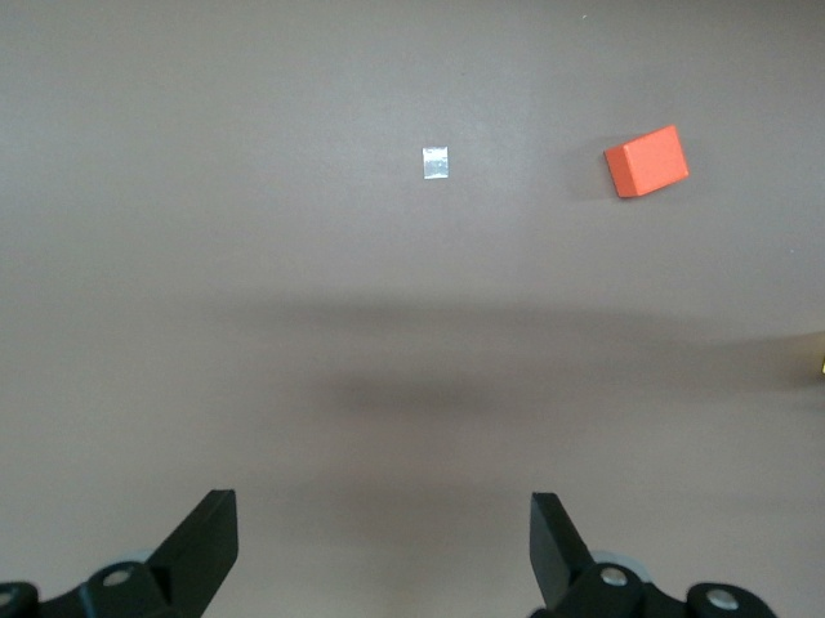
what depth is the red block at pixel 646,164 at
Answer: About 0.452 m
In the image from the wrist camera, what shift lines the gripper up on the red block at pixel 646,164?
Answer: 0.219 m right, then 0.173 m up
